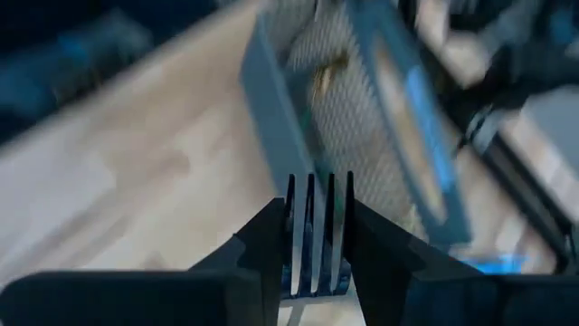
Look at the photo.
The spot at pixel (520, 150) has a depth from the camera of 22 in.
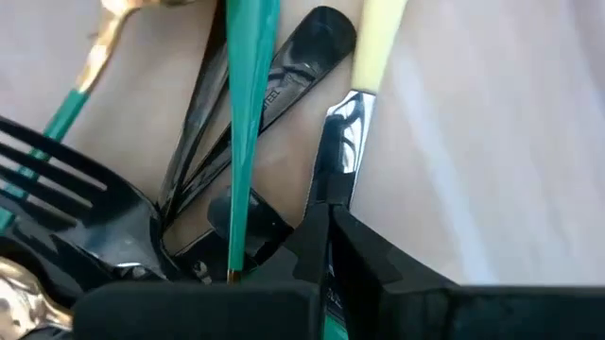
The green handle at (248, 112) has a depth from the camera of 4 in.
